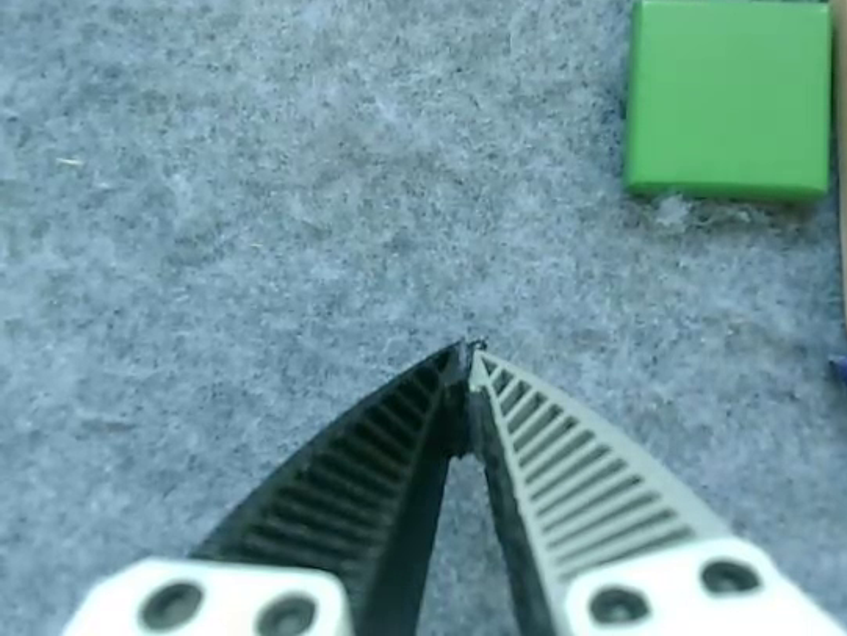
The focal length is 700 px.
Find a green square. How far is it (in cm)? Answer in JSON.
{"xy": [728, 97], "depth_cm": 12.4}
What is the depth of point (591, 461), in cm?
9.4
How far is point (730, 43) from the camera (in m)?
0.125
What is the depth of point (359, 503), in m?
0.090
